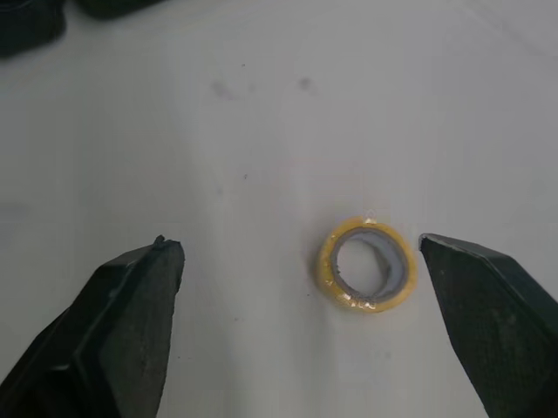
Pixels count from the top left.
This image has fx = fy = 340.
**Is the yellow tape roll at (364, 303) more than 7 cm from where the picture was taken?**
yes

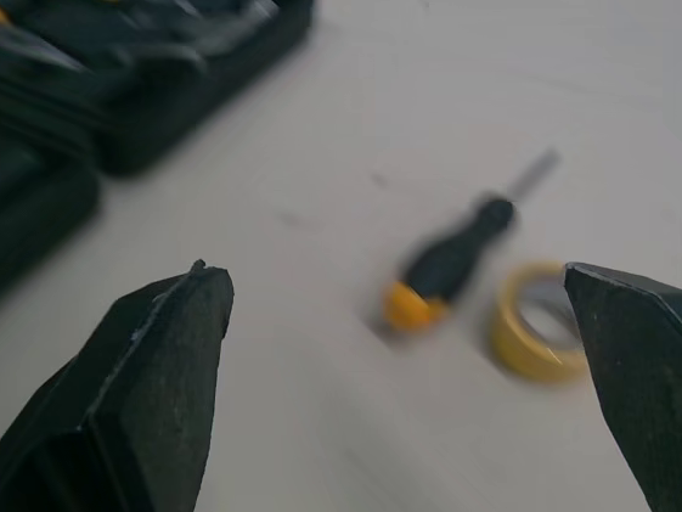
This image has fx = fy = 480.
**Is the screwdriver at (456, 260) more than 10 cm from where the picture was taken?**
yes

